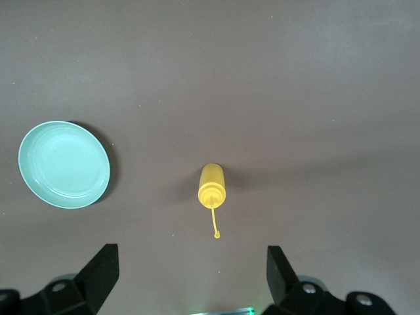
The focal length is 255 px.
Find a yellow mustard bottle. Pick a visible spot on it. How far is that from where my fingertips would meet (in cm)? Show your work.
Where the fingertips would meet: at (195, 251), depth ≈ 16.4 cm
Yellow mustard bottle: at (212, 185), depth ≈ 43.9 cm
Ahead = object depth − fingertip depth = 43.9 − 16.4 = 27.5 cm
Right of the fingertips ≈ 1.2 cm
Down from the fingertips ≈ -1.4 cm
Total distance = √(ahead² + right² + down²) = √(27.5² + 1.2² + (-1.4)²) = 27.6 cm
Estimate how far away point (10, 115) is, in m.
0.55
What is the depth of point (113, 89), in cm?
52.9
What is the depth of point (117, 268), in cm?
15.2
